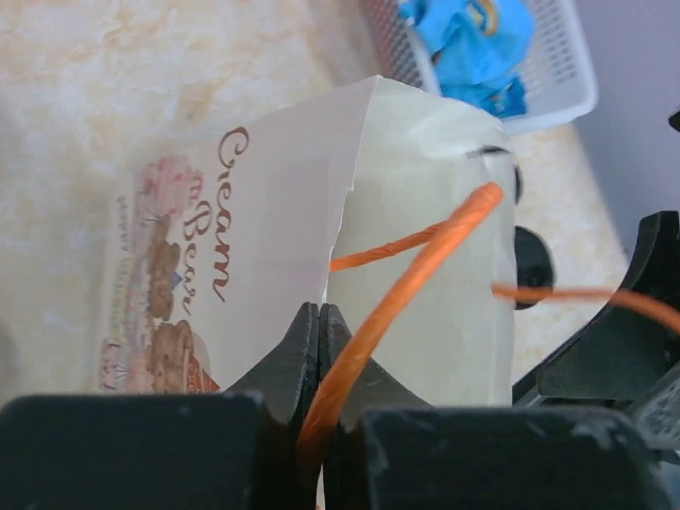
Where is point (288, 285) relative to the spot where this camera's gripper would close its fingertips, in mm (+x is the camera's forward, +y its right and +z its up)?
(12, -12, 9)

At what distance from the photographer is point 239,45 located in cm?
47.6

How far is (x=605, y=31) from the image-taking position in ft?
2.296

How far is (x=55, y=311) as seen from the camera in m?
0.369

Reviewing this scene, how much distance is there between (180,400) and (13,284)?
1.349 ft

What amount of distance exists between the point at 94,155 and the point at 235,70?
16.7cm

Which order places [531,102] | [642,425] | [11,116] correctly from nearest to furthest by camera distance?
[642,425] < [11,116] < [531,102]

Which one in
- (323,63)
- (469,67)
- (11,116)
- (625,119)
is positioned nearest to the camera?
(11,116)

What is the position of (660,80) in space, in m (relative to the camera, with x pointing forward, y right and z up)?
(0.672, 0.458, 0.251)

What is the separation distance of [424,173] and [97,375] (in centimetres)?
32.3

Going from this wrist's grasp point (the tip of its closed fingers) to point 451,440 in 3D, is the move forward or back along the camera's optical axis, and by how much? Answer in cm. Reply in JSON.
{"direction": "back", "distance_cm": 11.7}

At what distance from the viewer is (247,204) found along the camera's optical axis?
0.193 meters

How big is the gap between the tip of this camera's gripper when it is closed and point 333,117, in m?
0.071

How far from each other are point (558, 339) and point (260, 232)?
58.6cm

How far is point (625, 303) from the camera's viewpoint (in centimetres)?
24.8

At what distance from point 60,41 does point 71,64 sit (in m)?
0.021

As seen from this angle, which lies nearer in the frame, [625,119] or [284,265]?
[284,265]

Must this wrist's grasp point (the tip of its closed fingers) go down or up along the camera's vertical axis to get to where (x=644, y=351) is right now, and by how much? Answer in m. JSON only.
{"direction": "down", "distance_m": 0.031}

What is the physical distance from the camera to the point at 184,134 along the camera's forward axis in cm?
43.8

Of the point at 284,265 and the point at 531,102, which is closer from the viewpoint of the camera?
the point at 284,265

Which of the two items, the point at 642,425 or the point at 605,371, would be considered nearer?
the point at 642,425

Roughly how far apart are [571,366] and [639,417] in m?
0.090

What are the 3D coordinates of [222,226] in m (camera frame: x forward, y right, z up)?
(0.205, -0.053, 0.013)

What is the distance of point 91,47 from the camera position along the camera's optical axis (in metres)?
0.407

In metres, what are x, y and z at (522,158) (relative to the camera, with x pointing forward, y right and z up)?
(0.658, 0.256, 0.136)

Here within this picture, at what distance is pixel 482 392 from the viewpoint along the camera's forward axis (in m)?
0.238

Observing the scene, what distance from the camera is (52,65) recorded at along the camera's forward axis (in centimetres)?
39.0
